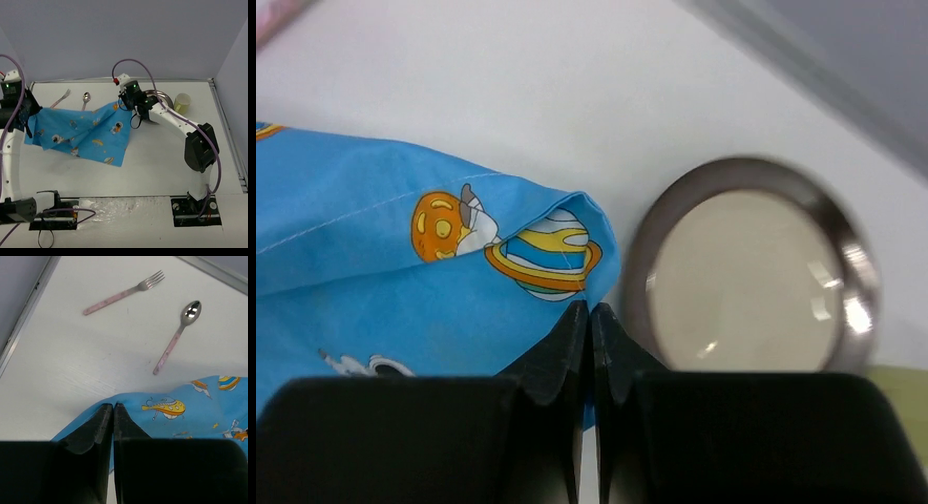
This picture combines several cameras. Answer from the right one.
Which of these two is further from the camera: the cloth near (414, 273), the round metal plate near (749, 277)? I think the round metal plate.
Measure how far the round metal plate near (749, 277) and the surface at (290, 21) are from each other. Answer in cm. They're about 42.3 cm apart.
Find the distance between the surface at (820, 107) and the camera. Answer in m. Its depth is about 0.424 m.
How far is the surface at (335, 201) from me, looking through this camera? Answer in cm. That's 22.8 cm.
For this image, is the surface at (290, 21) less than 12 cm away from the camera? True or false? false
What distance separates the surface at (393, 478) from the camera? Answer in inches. About 1.1 in from the camera.
